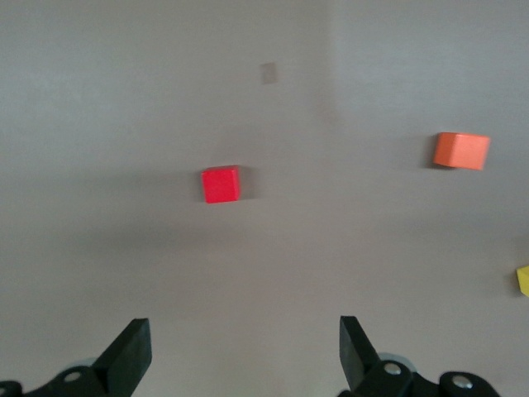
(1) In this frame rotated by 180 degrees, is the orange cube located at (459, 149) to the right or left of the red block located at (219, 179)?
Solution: Left.
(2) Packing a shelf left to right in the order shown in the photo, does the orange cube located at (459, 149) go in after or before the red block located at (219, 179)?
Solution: After.
